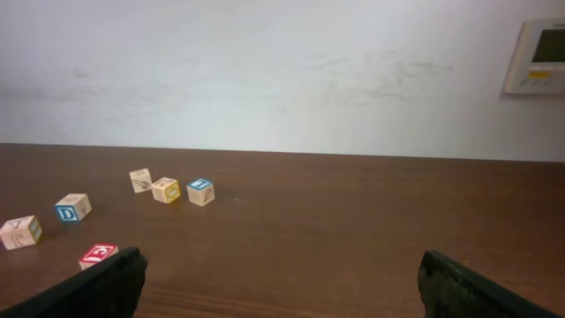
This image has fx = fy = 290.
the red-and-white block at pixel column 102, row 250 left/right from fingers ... Left: 207 mm
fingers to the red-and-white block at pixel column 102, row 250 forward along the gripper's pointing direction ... 183 mm
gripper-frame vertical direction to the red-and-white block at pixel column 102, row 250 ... Down
